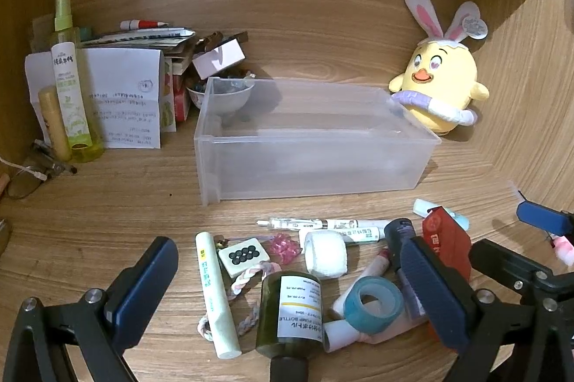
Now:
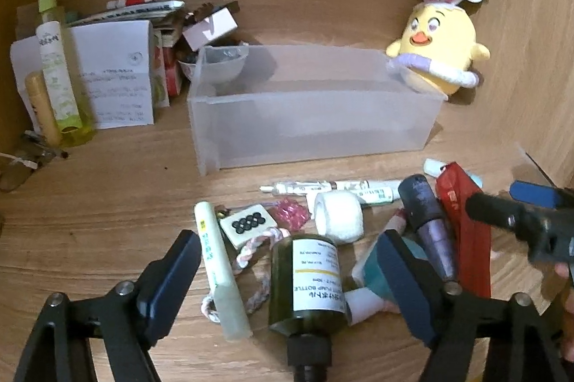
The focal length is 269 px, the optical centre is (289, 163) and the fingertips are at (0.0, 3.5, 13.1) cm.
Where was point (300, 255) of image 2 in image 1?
[286, 290]
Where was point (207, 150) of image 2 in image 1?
[209, 182]
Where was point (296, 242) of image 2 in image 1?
[284, 278]
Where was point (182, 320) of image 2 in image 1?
[179, 337]
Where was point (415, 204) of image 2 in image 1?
[397, 247]
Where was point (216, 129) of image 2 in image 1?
[219, 163]
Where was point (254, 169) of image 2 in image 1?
[252, 203]
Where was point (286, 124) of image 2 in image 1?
[284, 162]
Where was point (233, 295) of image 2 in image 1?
[227, 318]
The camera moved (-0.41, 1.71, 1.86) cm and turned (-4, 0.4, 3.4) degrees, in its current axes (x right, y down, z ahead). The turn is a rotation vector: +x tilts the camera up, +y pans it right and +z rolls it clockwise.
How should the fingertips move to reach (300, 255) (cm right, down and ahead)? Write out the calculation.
Match in image 1: (286, 290)
Lens distortion: too large to triangulate
Depth by eye ~ 13.7 cm
Right of the camera ~ 0.6 cm
Down from the camera ~ 4.9 cm
Offset = (right, down, depth) - fingertips = (0.6, 4.9, 13.7) - (0.0, 3.5, 13.1) = (0.6, 1.4, 0.6) cm
Between the fingers? maybe
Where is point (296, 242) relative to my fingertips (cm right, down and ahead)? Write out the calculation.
Match in image 1: (284, 278)
Lens distortion: too large to triangulate
Depth by eye ~ 14.3 cm
Right of the camera = (x - centre x) * depth / focal length = (296 - 289) * 14.3 / 269 = 0.4 cm
Down from the camera = (y - centre y) * depth / focal length = (242 - 163) * 14.3 / 269 = 4.2 cm
Offset = (right, down, depth) - fingertips = (0.4, 4.2, 14.3) - (0.0, 3.5, 13.1) = (0.4, 0.7, 1.2) cm
Between the fingers? maybe
